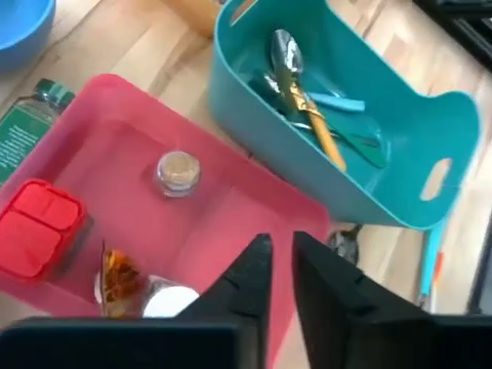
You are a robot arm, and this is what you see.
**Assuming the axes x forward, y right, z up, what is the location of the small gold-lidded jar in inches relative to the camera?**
[11.4, -2.5, 0.6]

